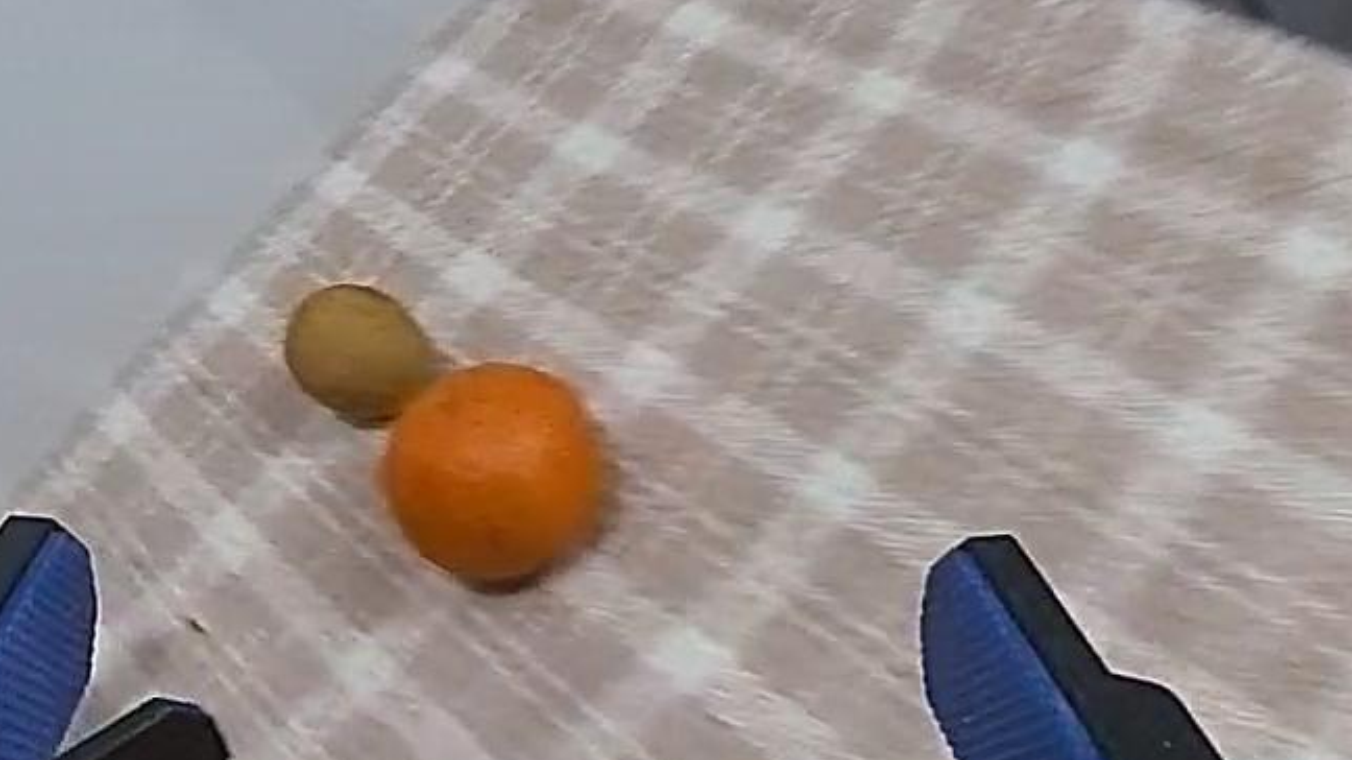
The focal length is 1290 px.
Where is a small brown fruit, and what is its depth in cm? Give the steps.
Pixel: (353, 351)
Endpoints: (312, 395), (402, 305)
Apparent size = sqrt((402 - 312)^2 + (395 - 305)^2) = 127 px
Real size: about 2.5 cm
Depth = focal length * real size / apparent size = 1290 * 2.5 / 127 = 25.4 cm
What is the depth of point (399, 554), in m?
0.24
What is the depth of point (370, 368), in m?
0.25
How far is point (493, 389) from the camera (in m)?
0.22
